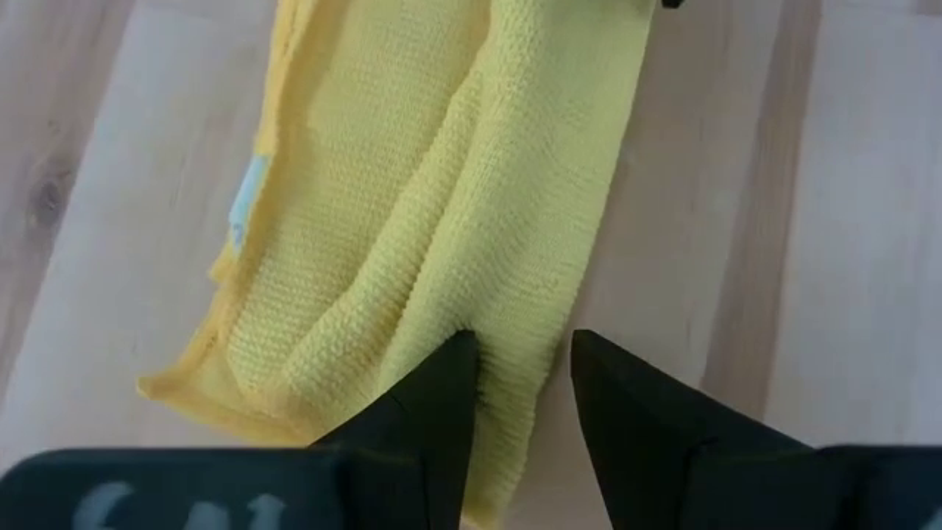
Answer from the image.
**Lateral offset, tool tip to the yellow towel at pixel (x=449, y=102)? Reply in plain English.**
Measured sideways from the fingers, the position of the yellow towel at pixel (x=449, y=102) is 1.7 centimeters left.

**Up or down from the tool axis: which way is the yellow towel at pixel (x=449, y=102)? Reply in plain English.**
In the gripper frame, pointing straight at the yellow towel at pixel (x=449, y=102) requires the gripper to move up.

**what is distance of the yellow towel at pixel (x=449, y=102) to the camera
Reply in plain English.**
The yellow towel at pixel (x=449, y=102) has a depth from the camera of 12.1 centimeters.

